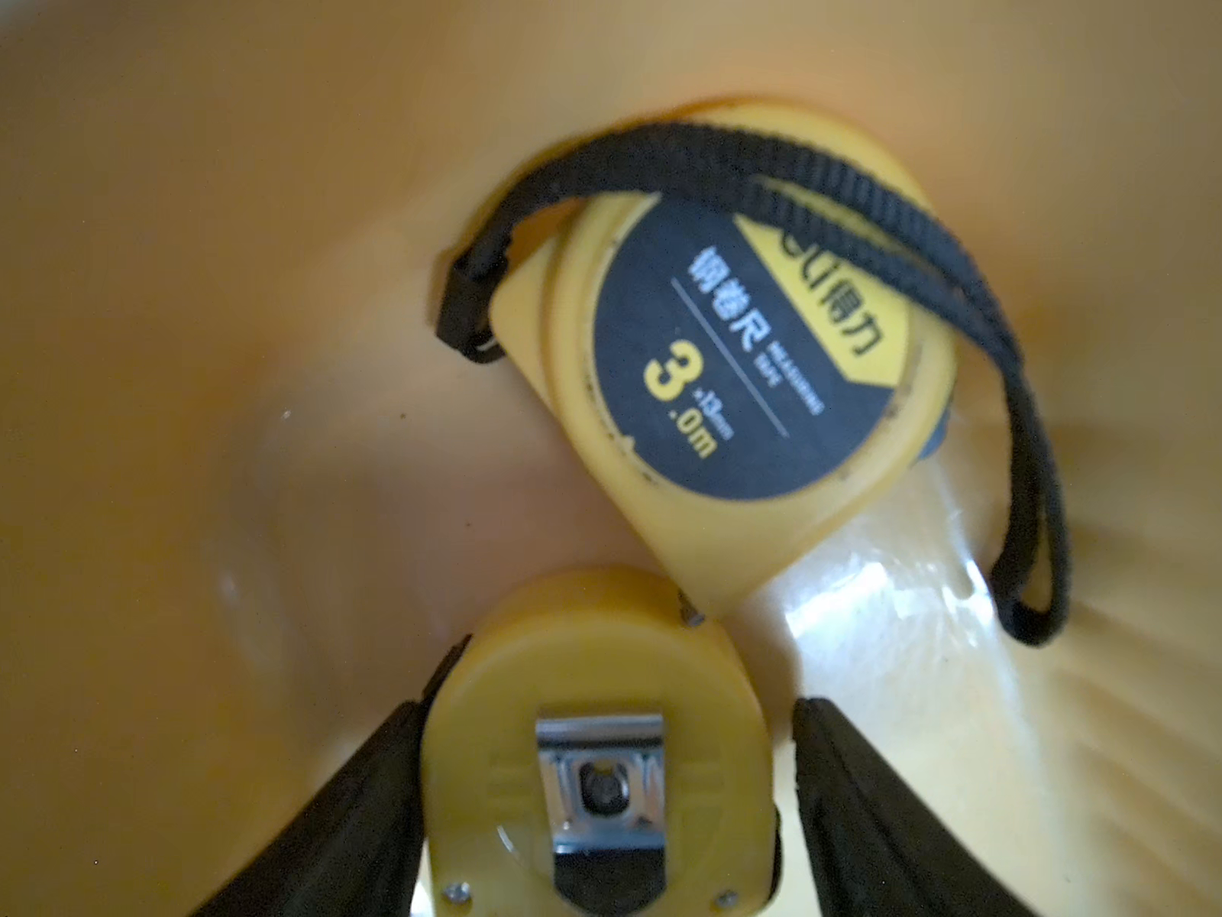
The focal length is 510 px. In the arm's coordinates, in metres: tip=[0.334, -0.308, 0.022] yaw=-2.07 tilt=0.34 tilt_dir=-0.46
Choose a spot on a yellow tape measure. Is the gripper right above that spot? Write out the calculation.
Yellow tape measure: at (598, 746)
Going straight down, the gripper lands at: (605, 735)
Offset right in the image ≈ 0.000 m
Offset up in the image ≈ 0.009 m (as if seen from straight overhead; perspective puts the point's pixel below the landing spot)
Image right, in the arm's axes = (cos(yaw), sin(yaw)) = (cos(-2.07), sin(-2.07)) = (-0.479, -0.878)
Image up, in the arm's axes = (-sin(yaw), cos(yaw)) = (0.878, -0.479)
Move = offset right * image right + offset up * image up = 0.000 * (-0.479, -0.878) + 0.009 * (0.878, -0.479) = (0.008, -0.004) m
New position = tip + move = (0.334, -0.308) + (0.008, -0.004) = (0.342, -0.312) m
Length of the move = sqrt(0.008^2 + (-0.004)^2) = 0.009 m
Lined up (within 0.02 m)? 0.009 < 0.02, so yes
